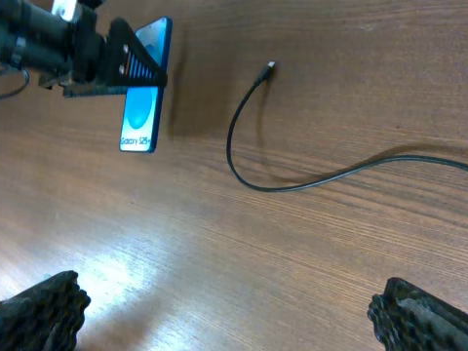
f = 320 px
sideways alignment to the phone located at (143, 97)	left: 4.3 inches
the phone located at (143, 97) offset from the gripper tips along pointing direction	12.0 inches
